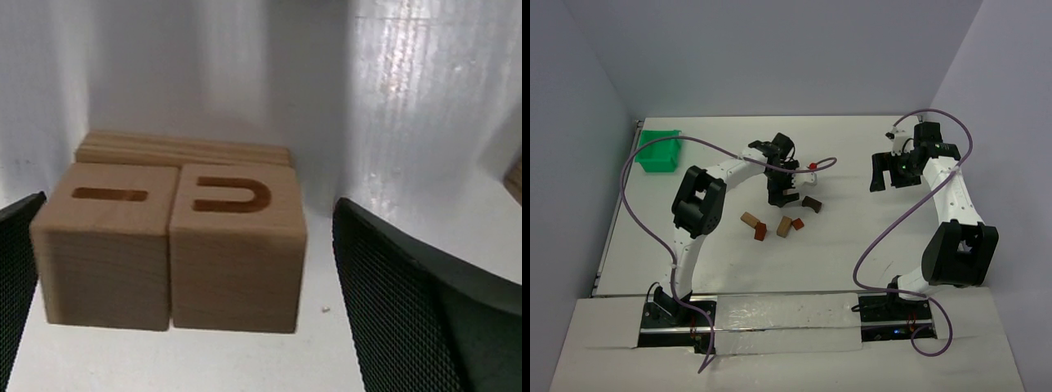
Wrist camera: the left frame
Q: How far laterally do the gripper fingers have to travel to be aligned with the wood block tower at (174, 244)?
A: Left: 0.1 centimeters
Q: How far from the camera would you say the wood block tower at (174, 244) is?
A: 10.6 centimeters
